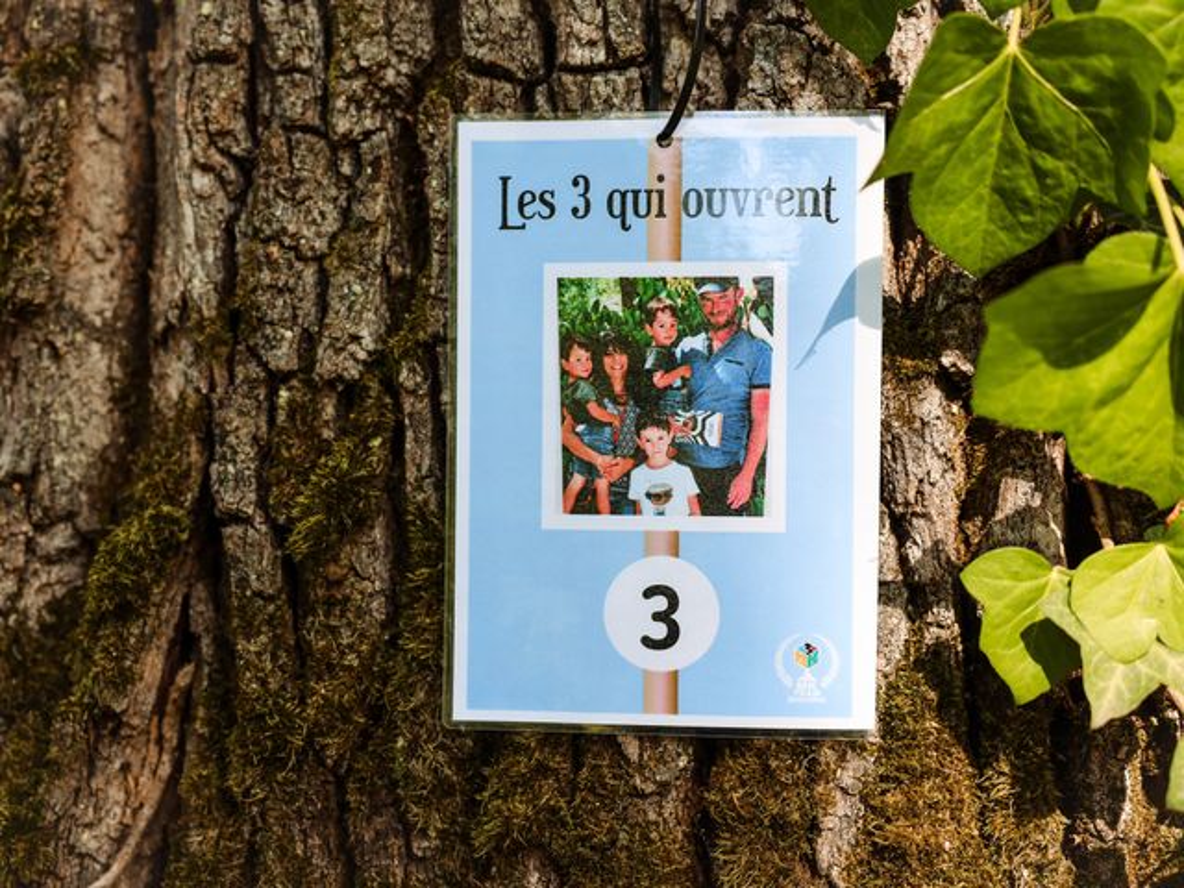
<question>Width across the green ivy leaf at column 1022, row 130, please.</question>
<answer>It's about 8.9 cm across.</answer>
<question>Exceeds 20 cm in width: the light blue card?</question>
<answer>no</answer>
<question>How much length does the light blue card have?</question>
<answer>around 21.3 cm</answer>
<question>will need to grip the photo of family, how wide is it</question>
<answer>Best guess: 9.0 cm.</answer>
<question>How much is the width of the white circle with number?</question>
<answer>Around 4.0 cm across.</answer>
